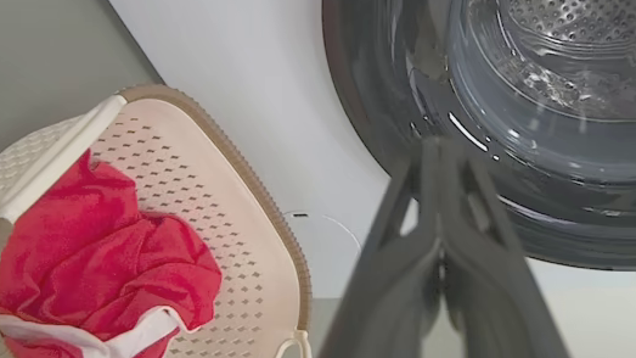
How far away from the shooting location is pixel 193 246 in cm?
60.9

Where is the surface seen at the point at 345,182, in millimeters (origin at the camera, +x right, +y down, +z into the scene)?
(33, 3, 684)

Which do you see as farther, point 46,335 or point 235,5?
point 235,5

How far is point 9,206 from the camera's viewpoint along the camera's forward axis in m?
0.39

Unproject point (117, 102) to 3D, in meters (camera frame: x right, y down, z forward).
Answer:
(-0.141, -0.056, 0.464)

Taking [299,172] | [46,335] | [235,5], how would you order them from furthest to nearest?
[299,172] → [235,5] → [46,335]

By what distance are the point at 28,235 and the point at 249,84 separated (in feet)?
0.78

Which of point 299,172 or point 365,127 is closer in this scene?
point 365,127

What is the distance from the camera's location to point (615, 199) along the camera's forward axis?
1.856 feet

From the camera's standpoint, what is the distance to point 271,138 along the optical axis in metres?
0.68

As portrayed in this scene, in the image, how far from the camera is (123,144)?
570mm

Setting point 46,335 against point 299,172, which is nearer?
point 46,335

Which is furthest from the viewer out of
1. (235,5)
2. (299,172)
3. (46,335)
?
(299,172)

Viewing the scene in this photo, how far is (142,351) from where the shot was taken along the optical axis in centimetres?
54.4

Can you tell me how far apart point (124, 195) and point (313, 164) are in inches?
7.55

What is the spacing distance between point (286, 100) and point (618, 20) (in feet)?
1.12

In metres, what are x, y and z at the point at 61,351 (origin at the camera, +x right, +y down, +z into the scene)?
(-0.178, 0.121, 0.484)

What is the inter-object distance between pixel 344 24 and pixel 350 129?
0.14 m

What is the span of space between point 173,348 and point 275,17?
0.35 meters

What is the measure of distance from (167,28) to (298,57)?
0.14 m

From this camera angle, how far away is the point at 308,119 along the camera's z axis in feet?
2.12

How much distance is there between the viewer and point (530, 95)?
569mm

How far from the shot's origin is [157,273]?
0.58m
